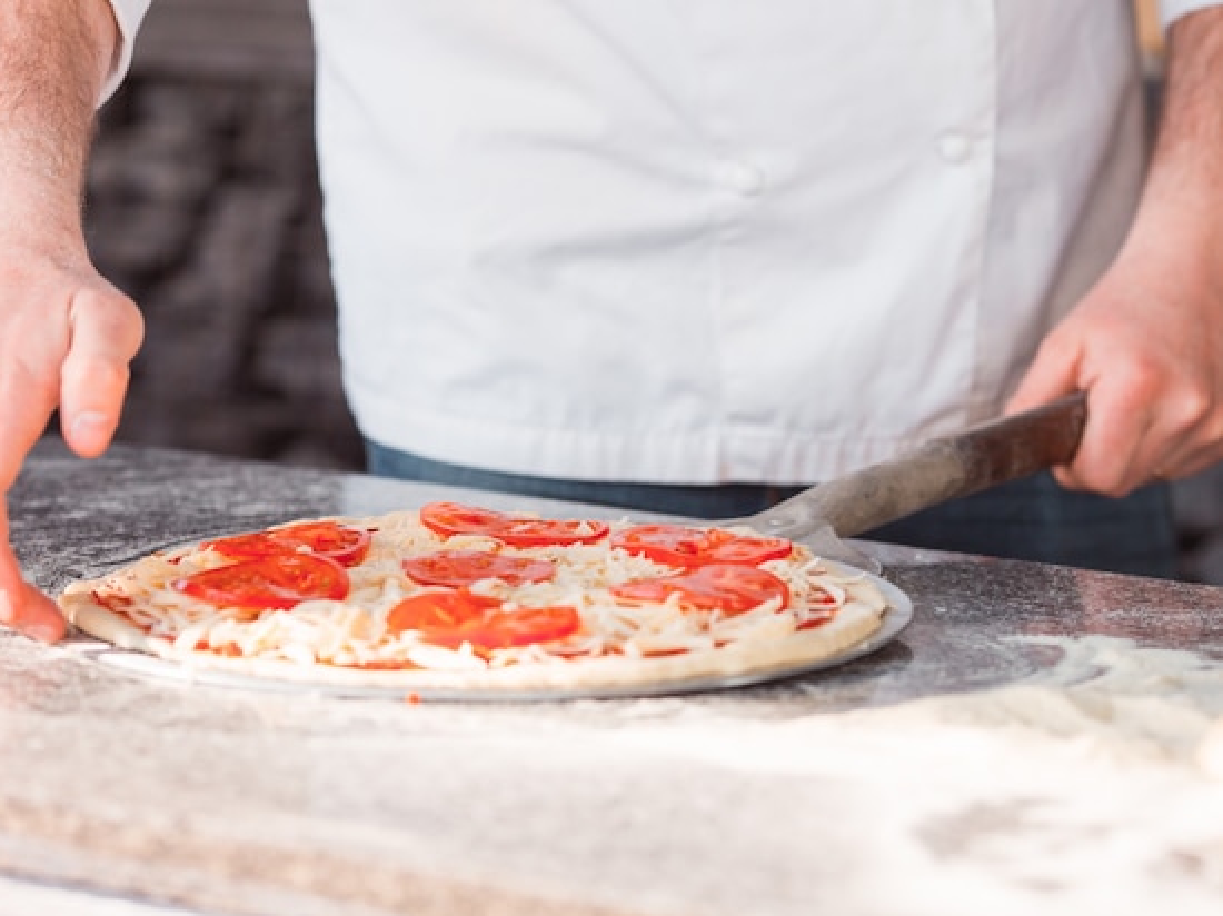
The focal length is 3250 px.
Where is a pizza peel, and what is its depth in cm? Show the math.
Location: (786, 519)
Edge pixels: (65, 643), (1070, 456)
Span in pixels = sqrt((1070 - 65)^2 + (643 - 456)^2) = 1022 px
Physical span ≈ 47.1 cm
Depth = focal length * physical span / span in pixels = 3250 * 47.1 / 1022 = 149.8 cm
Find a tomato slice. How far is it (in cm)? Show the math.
Location: (479, 621)
Edge pixels: (388, 614), (579, 628)
Span in pixels = sqrt((579 - 388)^2 + (628 - 614)^2) = 192 px
Physical span ≈ 7.5 cm
Depth = focal length * physical span / span in pixels = 3250 * 7.5 / 192 = 127.0 cm
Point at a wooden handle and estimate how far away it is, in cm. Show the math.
Location: (939, 470)
Edge pixels: (757, 528), (1086, 421)
Span in pixels = sqrt((1086 - 757)^2 + (528 - 421)^2) = 346 px
Physical span ≈ 16.1 cm
Depth = focal length * physical span / span in pixels = 3250 * 16.1 / 346 = 151.2 cm
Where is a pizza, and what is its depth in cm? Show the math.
Location: (481, 603)
Edge pixels: (61, 603), (888, 603)
Span in pixels = 888 - 61 = 827 px
Physical span ≈ 33.2 cm
Depth = focal length * physical span / span in pixels = 3250 * 33.2 / 827 = 130.5 cm
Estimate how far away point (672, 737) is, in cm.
118.1
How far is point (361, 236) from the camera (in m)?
1.78
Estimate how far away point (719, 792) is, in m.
1.12
